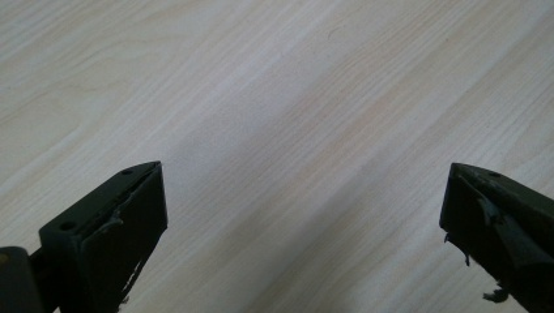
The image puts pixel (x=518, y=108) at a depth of 144 mm.
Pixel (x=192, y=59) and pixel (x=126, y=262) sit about 116 mm from each other.
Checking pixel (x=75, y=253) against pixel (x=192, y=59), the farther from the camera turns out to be pixel (x=192, y=59).
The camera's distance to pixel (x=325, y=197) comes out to 135 mm.
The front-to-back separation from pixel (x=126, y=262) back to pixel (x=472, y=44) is 83 mm.
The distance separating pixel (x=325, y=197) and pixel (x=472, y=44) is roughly 117 mm.
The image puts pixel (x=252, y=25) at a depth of 158 mm.
